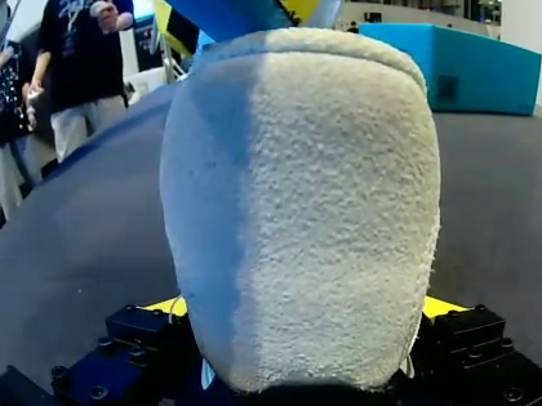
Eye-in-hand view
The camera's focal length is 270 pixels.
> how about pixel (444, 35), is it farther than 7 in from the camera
Yep.
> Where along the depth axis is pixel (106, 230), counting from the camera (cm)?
20.9
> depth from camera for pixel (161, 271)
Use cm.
16.6
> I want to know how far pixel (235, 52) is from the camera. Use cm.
5.2
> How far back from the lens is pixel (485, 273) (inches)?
4.9
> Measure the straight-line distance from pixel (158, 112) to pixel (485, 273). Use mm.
592
